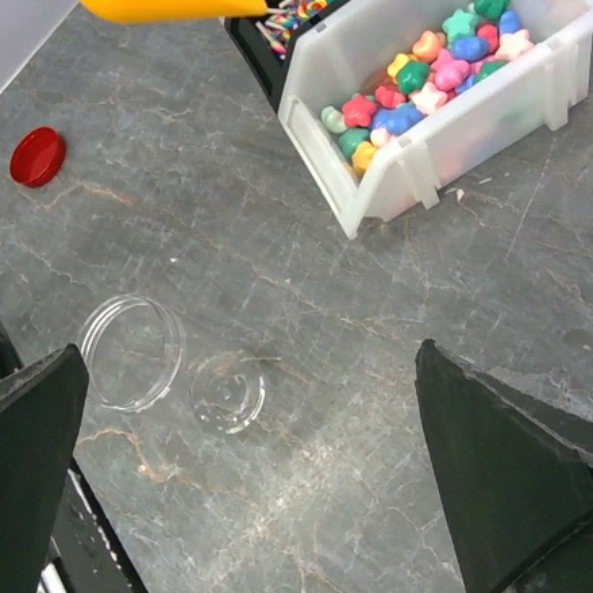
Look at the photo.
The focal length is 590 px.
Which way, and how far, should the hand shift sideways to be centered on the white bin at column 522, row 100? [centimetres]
Right by 15.3 cm.
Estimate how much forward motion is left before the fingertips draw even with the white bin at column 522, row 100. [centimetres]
Approximately 21.1 cm.
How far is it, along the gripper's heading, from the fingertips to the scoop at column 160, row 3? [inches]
Approximately 9.4 in.
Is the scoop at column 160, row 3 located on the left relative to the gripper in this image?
Yes.
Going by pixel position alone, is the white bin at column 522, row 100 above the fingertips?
Yes.
